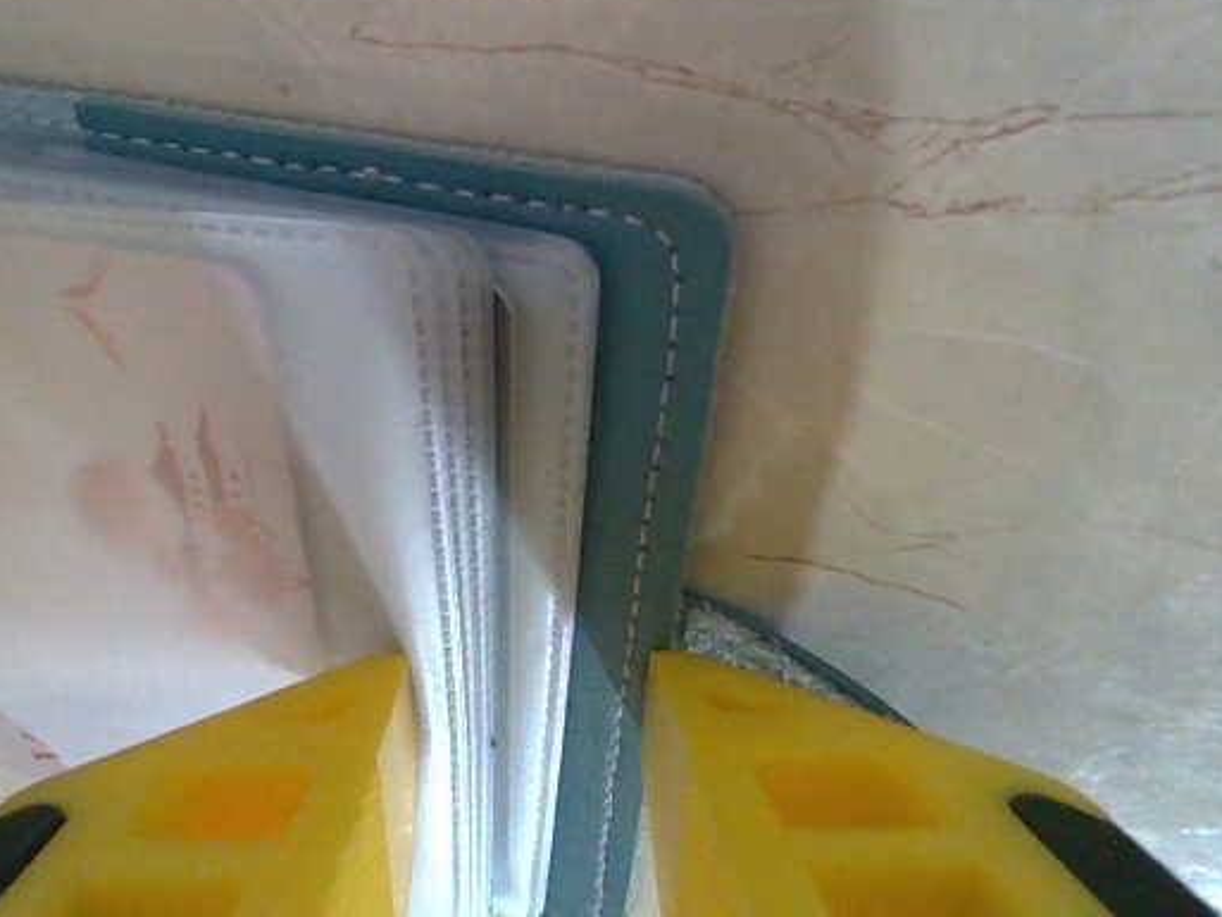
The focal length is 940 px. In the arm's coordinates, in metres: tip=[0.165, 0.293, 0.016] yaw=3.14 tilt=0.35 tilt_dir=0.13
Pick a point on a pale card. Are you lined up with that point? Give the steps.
Pale card: at (122, 441)
Spot straight below the gripper: (530, 701)
Offset right in the picture ~ -0.037 m
Offset up in the picture ~ 0.028 m
Picture right, in the arm's axes = (cos(yaw), sin(yaw)) = (cos(3.14), sin(3.14)) = (-1.000, 0.002)
Picture up, in the arm's axes = (-sin(yaw), cos(yaw)) = (-0.002, -1.000)
Move = offset right * picture right + offset up * picture up = -0.037 * (-1.000, 0.002) + 0.028 * (-0.002, -1.000) = (0.037, -0.028) m
New position = tip + move = (0.165, 0.293) + (0.037, -0.028) = (0.202, 0.265) m
Distance to move = sqrt(0.037**2 + (-0.028)**2) = 0.046 m
Lined up (within 0.02 m)? 0.046 >= 0.02, so no
